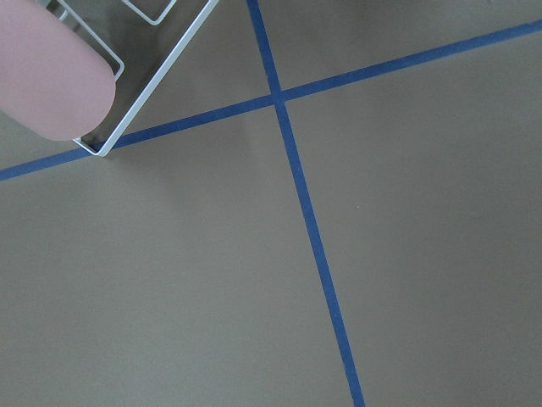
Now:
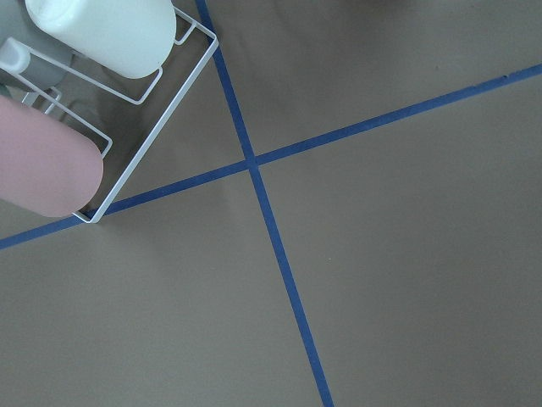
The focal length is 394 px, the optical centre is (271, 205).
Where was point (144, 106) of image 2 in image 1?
[161, 28]
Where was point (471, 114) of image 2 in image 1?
[523, 54]
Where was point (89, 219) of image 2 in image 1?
[96, 151]
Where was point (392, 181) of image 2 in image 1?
[432, 125]
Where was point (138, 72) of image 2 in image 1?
out of view
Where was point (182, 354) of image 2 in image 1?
[193, 301]
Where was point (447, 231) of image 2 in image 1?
[488, 182]
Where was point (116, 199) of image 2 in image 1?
[126, 132]
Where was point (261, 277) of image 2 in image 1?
[282, 224]
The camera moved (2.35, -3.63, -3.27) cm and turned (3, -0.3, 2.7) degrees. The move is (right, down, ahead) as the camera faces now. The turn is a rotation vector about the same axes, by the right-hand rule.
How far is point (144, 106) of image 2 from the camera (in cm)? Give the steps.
Match in image 1: (161, 28)
Lens distortion: small
With the camera's turn undone = (161, 28) rotated by (-3, 0.3, -2.7) degrees = (158, 58)
Disparity in y = 58 - 106 = -48 px
Pixels from centre = 58 - 205 = -147 px
Depth = (focal length * move down - pixels from centre * move ahead) / disparity = (394 * (-3.63) - (-147) * (-3.27)) / (-48) = (-1430.22 - 480.69) / (-48) = -1910.91 / (-48) = 39.8 cm
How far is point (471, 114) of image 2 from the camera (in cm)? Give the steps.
Match in image 1: (523, 54)
Lens distortion: small
With the camera's turn undone = (523, 54) rotated by (-3, 0.3, -2.7) degrees = (514, 65)
Disparity in y = 65 - 114 = -49 px
Pixels from centre = 65 - 205 = -140 px
Depth = (focal length * move down - pixels from centre * move ahead) / disparity = (394 * (-3.63) - (-140) * (-3.27)) / (-49) = (-1430.22 - 457.8) / (-49) = -1888.02 / (-49) = 38.5 cm
